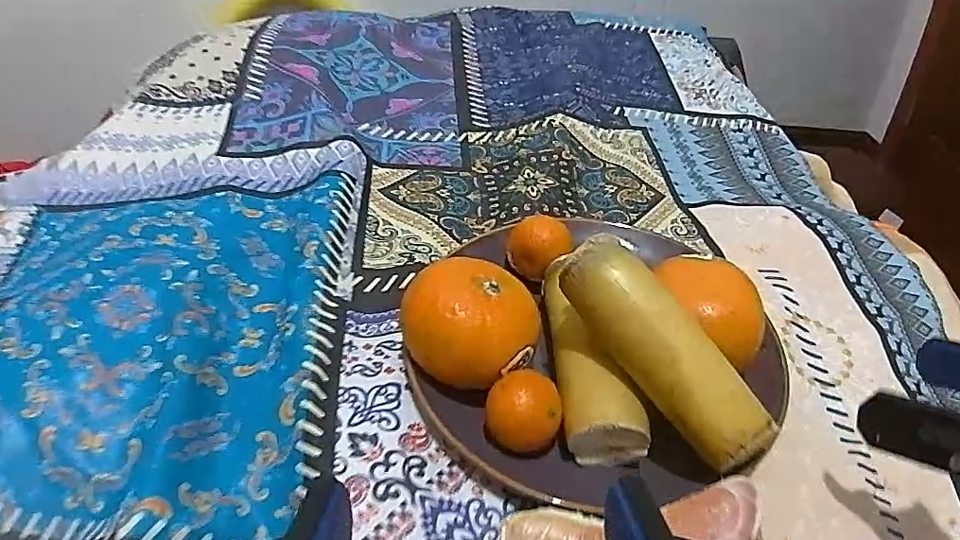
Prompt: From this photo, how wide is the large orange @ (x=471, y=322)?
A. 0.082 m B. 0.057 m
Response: B

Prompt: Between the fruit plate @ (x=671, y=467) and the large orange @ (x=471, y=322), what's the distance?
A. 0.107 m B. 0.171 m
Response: A

